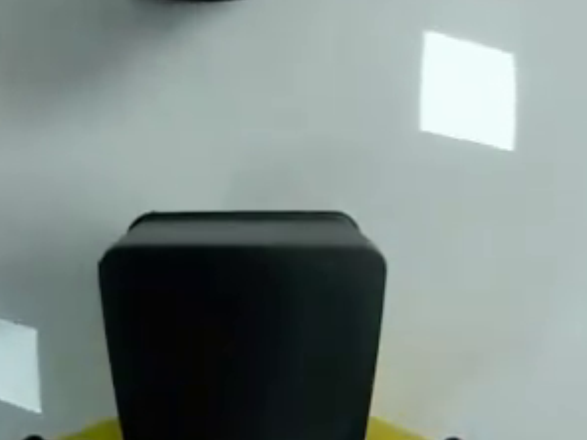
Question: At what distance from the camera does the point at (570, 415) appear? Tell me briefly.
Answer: Approximately 12.1 cm.

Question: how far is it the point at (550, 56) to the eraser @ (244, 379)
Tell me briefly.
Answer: 13.5 cm or so.

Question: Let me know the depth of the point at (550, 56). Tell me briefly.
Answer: 11.4 cm, roughly.

